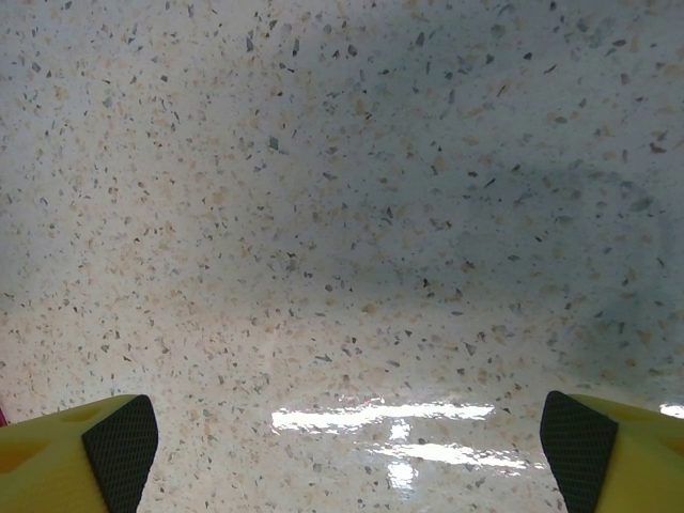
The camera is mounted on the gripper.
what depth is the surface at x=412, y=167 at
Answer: 0.11 m
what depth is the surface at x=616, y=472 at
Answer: 0.07 m
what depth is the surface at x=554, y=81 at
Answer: 0.10 m
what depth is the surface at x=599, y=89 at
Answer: 0.10 m
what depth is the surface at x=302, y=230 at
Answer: 0.13 m
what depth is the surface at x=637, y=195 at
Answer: 0.10 m
